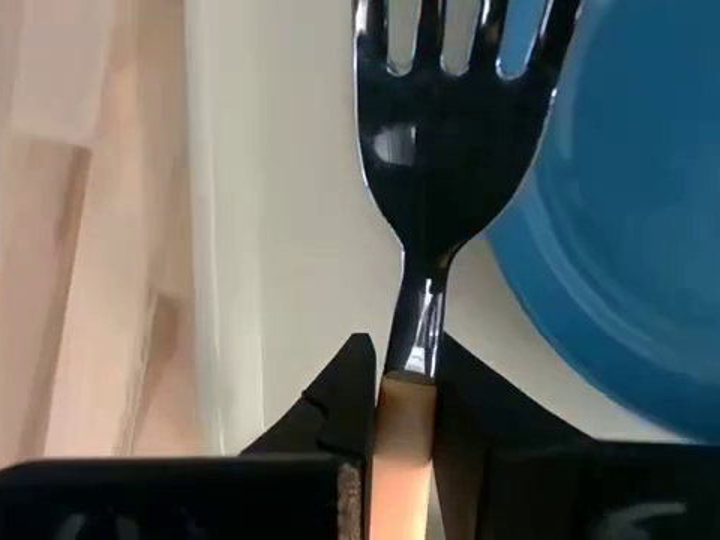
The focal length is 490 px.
Measured in 3D, the distance from the spot at <537, 290> to the spot at <635, 459> is 16.1 cm.
In this image, the depth of the spot at <200, 75> is roughly 20.8 cm.
In the real scene, the spot at <12, 225> and the spot at <185, 309> are separated by 9.2 cm, point to point.
The spot at <635, 459> and the spot at <537, 290> differ in depth, and the closer of them is the spot at <635, 459>.
The distance between the lens and the spot at <651, 170> is 18.9 cm.
